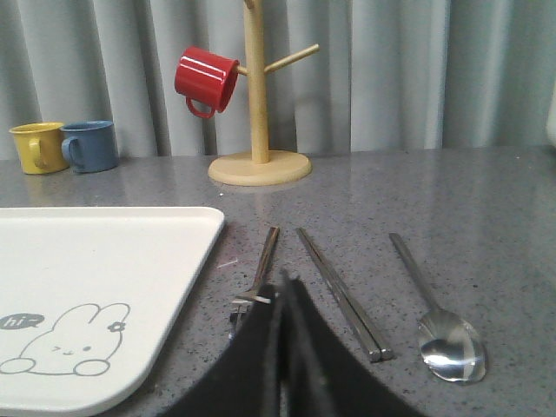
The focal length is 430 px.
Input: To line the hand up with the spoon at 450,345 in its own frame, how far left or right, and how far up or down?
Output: right: 9.8 cm, down: 9.8 cm
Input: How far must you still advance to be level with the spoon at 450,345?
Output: 10.9 cm
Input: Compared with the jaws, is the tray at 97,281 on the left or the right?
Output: left
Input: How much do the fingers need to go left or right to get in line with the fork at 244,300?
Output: left: 2.6 cm
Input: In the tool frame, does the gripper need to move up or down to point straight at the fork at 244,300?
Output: down
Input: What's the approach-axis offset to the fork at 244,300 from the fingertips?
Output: 16.3 cm
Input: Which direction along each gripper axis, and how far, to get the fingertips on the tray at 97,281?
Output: left: 14.5 cm, down: 11.1 cm, forward: 19.8 cm
